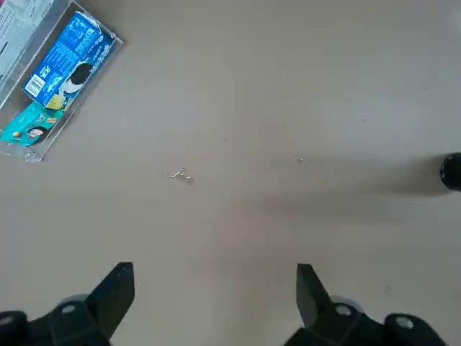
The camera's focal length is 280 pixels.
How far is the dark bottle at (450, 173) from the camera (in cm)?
60.0
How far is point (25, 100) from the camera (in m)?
0.534
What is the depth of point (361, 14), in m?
0.567
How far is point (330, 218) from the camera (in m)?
0.630
